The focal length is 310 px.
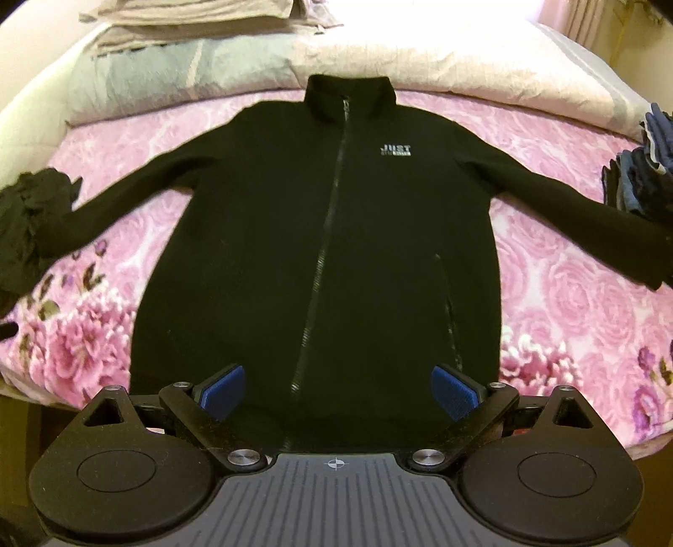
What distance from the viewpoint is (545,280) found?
389 mm

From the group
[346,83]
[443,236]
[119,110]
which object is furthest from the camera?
[119,110]

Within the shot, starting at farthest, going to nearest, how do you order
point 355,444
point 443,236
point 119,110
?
point 119,110
point 443,236
point 355,444

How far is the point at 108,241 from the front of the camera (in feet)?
1.556

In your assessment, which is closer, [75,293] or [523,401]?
[523,401]

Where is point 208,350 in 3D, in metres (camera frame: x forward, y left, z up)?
(0.350, 0.151, -0.073)

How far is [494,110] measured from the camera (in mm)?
563

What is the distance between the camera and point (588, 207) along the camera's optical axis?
0.376m

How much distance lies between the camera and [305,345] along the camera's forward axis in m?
0.343

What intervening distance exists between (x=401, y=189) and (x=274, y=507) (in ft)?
1.448

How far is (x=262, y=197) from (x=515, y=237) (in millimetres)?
393

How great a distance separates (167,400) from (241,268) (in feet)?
1.055

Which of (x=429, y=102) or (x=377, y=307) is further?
(x=429, y=102)

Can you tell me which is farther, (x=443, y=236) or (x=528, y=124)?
(x=528, y=124)

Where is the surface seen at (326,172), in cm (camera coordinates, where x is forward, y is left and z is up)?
(44.7, 1.0, 17.8)

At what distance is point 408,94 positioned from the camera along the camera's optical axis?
0.589 m

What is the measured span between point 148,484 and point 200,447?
0.020 m

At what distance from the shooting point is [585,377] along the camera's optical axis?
12.74 inches

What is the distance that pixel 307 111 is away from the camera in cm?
52.7

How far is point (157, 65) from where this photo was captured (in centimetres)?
57.1

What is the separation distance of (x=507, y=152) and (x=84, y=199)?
941 millimetres

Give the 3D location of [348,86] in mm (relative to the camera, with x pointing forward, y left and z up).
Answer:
(521, -31, 404)

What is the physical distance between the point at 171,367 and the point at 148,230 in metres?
0.274
